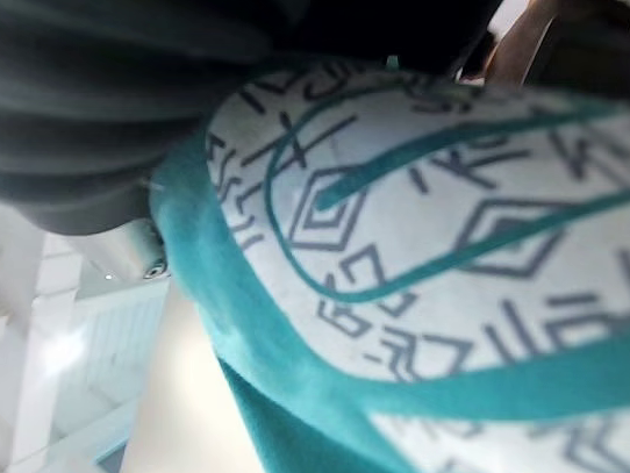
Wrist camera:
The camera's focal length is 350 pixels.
### depth of the spot at pixel (283, 210)
I need it in cm. No need to be exact. Just the number.
6

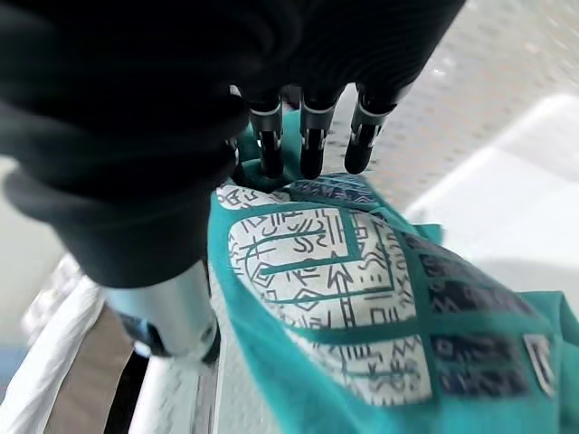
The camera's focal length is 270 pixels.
### depth of the spot at pixel (296, 371)
I need it in cm. No need to be exact. Just the number.
12

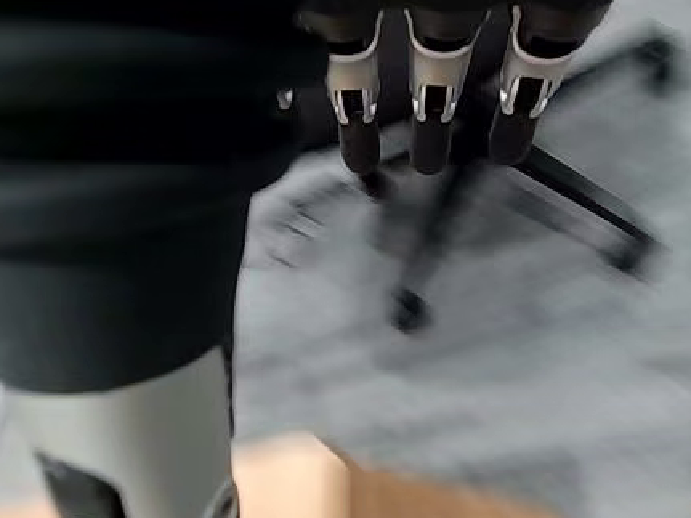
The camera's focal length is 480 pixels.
### depth of the spot at pixel (637, 80)
I need it in cm. No need to be exact. Just the number.
81

